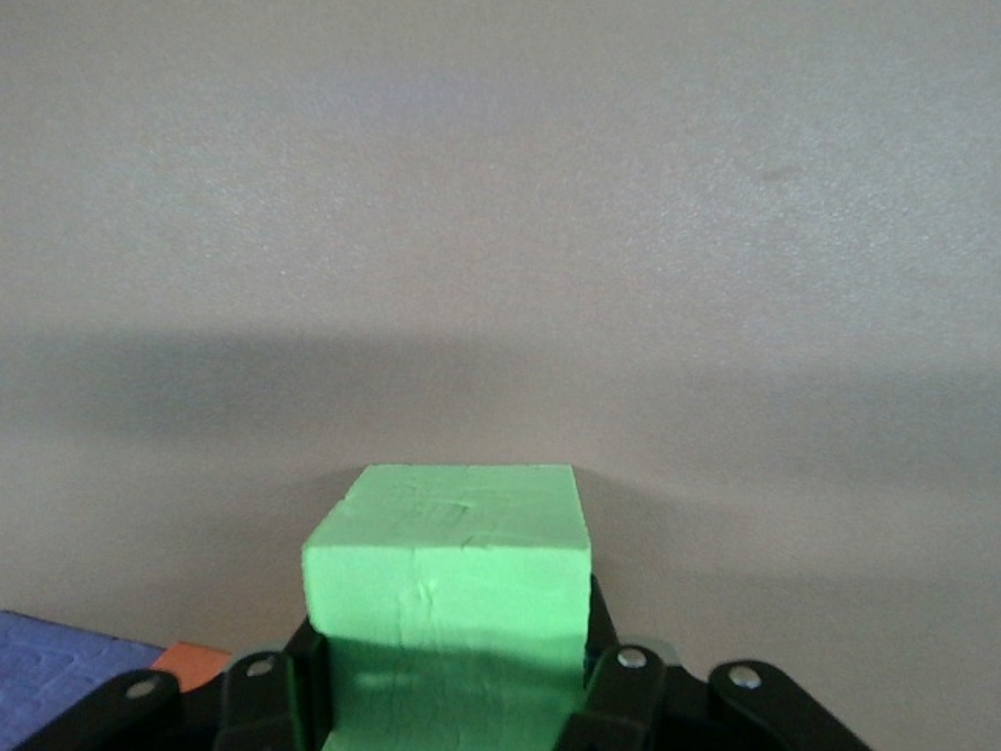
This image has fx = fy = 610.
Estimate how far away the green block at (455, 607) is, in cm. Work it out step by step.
Physical span ≈ 5.4 cm
Endpoints: (308, 607), (587, 607)
Span in pixels = 587 - 308 = 279 px
Distance from the camera = focal length · physical span / span in pixels = 610 · 5.4 / 279 = 11.8 cm
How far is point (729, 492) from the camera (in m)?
0.173
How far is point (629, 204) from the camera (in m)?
0.164
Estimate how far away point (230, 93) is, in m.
0.166
